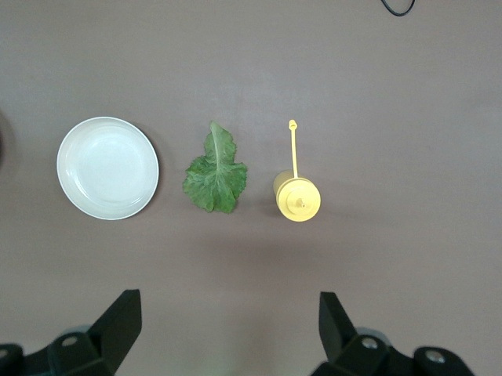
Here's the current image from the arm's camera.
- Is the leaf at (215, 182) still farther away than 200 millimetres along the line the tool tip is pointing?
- yes
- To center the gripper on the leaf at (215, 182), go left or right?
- left
